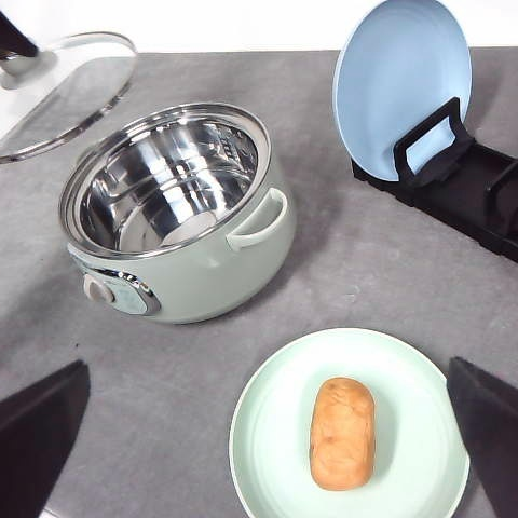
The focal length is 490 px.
> would the pot at 178,205 be more than 130 mm across
Write 1 for yes and 0 for no.
1
> Between the green plate at 421,461 and the black dish rack at 494,213, what's closest to the camera?
the green plate
> What's the depth of the pot at 178,205 in this frame? I need it in millimetres.
620 mm
> Can you measure the black dish rack at 494,213 to the pot at 178,205? I need it in millimetres.
366 mm
